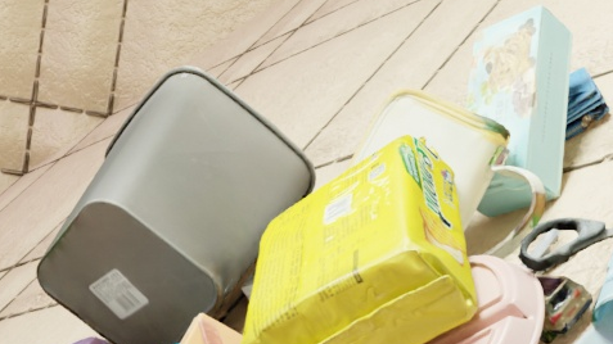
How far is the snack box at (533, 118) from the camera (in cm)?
100.6
